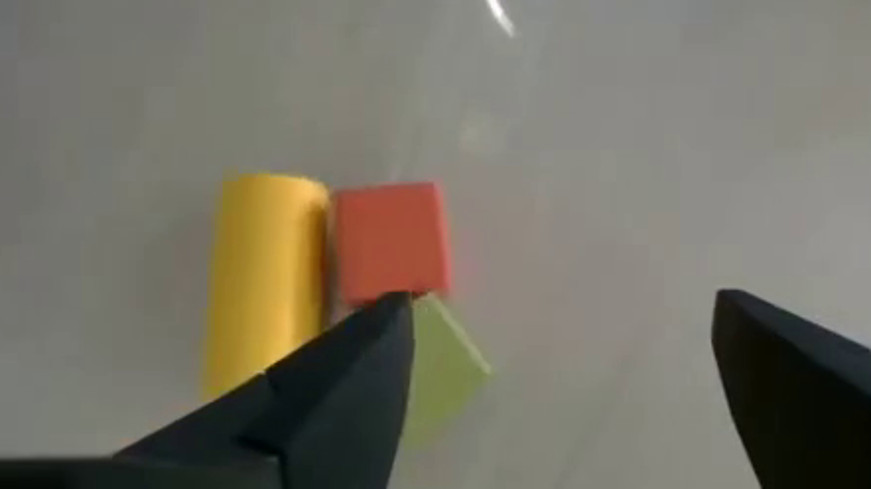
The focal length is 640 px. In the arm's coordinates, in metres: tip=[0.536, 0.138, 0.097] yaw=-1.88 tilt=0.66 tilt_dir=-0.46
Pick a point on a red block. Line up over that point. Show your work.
Red block: pixel (389, 239)
Going straight down, the gripper lands at: (522, 359)
Gap right in the picture ≈ -0.038 m
Gap up in the picture ≈ 0.028 m
Picture right, in the arm's axes = (cos(yaw), sin(yaw)) = (cos(-1.88), sin(-1.88)) = (-0.304, -0.953)
Picture up, in the arm's axes = (-sin(yaw), cos(yaw)) = (0.953, -0.304)
Move = gap right × picture right + gap up × picture up = -0.038 × (-0.304, -0.953) + 0.028 × (0.953, -0.304) = (0.038, 0.028) m
New position = tip + move = (0.536, 0.138) + (0.038, 0.028) = (0.574, 0.166) m
Distance to move = √(0.038² + 0.028²) = 0.047 m
Lined up to begin with (within 0.02 m)? 0.047 ≥ 0.02, so no
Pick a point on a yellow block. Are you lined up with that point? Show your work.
Yellow block: pixel (267, 284)
Going straight down, the gripper lands at: (522, 359)
Gap right in the picture ≈ -0.068 m
Gap up in the picture ≈ 0.016 m
Picture right, in the arm's axes = (cos(yaw), sin(yaw)) = (cos(-1.88), sin(-1.88)) = (-0.304, -0.953)
Picture up, in the arm's axes = (-sin(yaw), cos(yaw)) = (0.953, -0.304)
Move = gap right × picture right + gap up × picture up = -0.068 × (-0.304, -0.953) + 0.016 × (0.953, -0.304) = (0.036, 0.060) m
New position = tip + move = (0.536, 0.138) + (0.036, 0.060) = (0.572, 0.198) m
Distance to move = √(0.036² + 0.060²) = 0.070 m
Lined up (within 0.02 m)? 0.070 ≥ 0.02, so no
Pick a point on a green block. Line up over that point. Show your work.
Green block: pixel (446, 359)
Going straight down, the gripper lands at: (522, 359)
Gap right in the picture ≈ -0.022 m
Gap up in the picture ≈ -0.002 m
Picture right, in the arm's axes = (cos(yaw), sin(yaw)) = (cos(-1.88), sin(-1.88)) = (-0.304, -0.953)
Picture up, in the arm's axes = (-sin(yaw), cos(yaw)) = (0.953, -0.304)
Move = gap right × picture right + gap up × picture up = -0.022 × (-0.304, -0.953) + (-0.002) × (0.953, -0.304) = (0.005, 0.022) m
New position = tip + move = (0.536, 0.138) + (0.005, 0.022) = (0.541, 0.160) m
Distance to move = √(0.005² + 0.022²) = 0.023 m
Lined up to begin with (within 0.02 m)? 0.023 ≥ 0.02, so no
